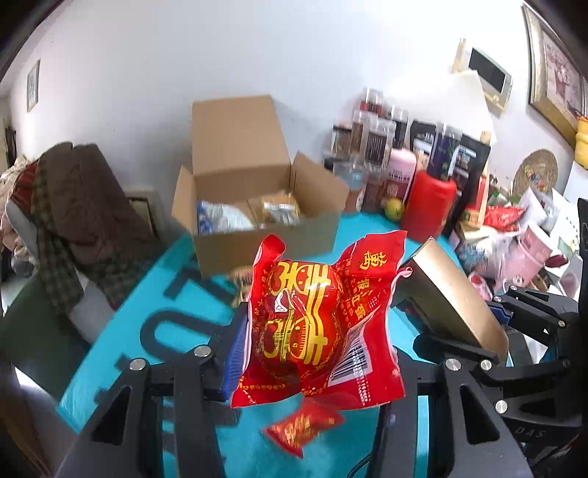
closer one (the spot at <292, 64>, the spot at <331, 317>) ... spot at <331, 317>
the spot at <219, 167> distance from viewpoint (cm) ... 46.1
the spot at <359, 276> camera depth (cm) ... 10.0
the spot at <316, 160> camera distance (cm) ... 65.1
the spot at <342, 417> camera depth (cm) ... 17.7
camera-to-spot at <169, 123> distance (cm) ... 61.6
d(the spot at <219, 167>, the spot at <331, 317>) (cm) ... 45.8
